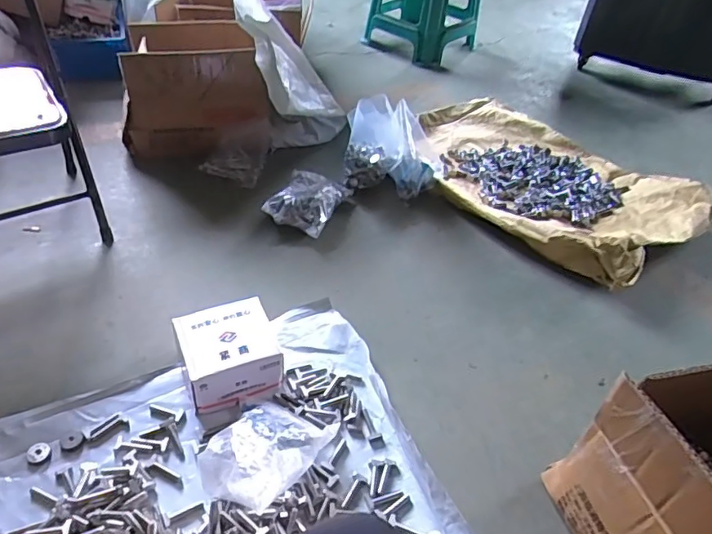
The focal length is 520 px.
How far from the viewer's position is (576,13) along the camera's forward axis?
2.360 meters

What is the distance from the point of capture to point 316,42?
206.7cm

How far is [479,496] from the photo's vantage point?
29.37 inches

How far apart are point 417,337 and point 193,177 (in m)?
0.696

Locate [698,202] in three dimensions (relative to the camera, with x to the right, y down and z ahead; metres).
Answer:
(0.747, -0.142, 1.209)

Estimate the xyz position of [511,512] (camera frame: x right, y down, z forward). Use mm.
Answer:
(212, 338, 737)

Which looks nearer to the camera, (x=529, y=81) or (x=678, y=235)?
(x=678, y=235)

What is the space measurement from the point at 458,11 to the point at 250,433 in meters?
1.879

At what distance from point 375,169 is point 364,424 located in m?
0.649

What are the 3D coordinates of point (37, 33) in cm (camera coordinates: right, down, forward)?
(-60.8, -44.7, 94.8)

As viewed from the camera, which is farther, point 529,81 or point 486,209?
point 529,81

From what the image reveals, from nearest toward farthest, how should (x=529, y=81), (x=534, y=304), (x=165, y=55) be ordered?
(x=534, y=304) → (x=165, y=55) → (x=529, y=81)

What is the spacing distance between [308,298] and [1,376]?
0.544m

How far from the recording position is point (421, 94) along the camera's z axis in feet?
5.459

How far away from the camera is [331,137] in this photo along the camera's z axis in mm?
1461

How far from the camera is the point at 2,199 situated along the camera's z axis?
114.2 centimetres

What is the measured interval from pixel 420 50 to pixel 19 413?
170.0 cm

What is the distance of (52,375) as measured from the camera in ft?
2.679

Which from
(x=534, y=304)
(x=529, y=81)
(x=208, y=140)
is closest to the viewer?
(x=534, y=304)

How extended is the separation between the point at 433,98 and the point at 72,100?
1123mm

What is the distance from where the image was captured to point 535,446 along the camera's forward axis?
0.826 meters

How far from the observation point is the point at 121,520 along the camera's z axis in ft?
2.091
